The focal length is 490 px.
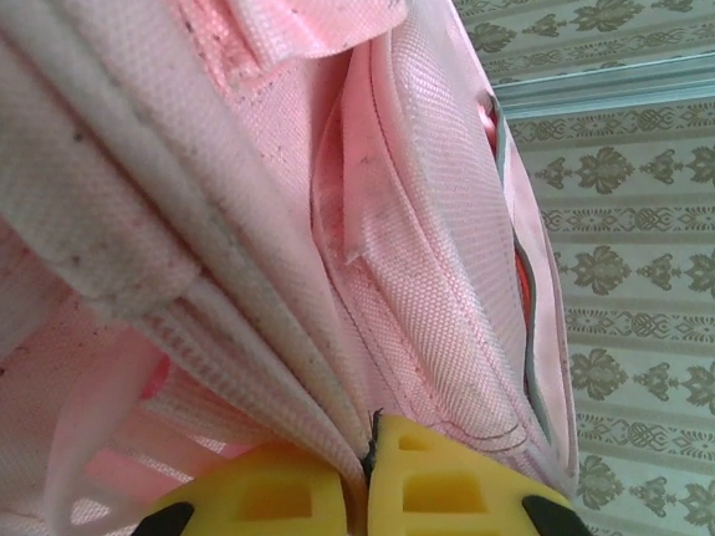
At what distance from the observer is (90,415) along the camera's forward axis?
0.076m

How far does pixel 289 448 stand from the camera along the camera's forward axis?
7.8 cm

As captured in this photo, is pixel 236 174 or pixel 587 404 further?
pixel 587 404

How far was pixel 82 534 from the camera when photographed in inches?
3.19

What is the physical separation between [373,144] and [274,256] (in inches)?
1.60

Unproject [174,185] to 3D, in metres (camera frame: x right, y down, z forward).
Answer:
(-0.022, -0.010, 0.058)

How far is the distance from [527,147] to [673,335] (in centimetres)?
32.7

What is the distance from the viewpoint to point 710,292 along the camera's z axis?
603 mm

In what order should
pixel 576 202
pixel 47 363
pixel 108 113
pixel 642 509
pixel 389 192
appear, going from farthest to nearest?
pixel 576 202
pixel 642 509
pixel 389 192
pixel 47 363
pixel 108 113

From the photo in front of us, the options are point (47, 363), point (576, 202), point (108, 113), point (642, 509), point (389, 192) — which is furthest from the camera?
point (576, 202)

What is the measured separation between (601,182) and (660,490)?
1.324 feet

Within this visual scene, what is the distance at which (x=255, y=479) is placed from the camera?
70mm

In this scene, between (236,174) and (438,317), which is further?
(438,317)

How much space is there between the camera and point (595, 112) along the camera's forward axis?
69.7 centimetres

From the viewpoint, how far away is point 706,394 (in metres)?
0.589

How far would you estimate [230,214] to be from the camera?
62mm

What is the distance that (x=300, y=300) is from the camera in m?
0.071

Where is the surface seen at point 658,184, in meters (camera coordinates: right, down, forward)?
(0.400, -0.111, 0.647)

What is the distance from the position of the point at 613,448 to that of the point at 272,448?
0.678m

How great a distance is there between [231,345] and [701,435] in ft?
2.302

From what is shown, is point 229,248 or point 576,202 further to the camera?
point 576,202

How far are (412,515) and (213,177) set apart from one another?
4.9 cm

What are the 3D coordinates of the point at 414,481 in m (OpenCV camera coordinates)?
(0.008, 0.030, 0.069)
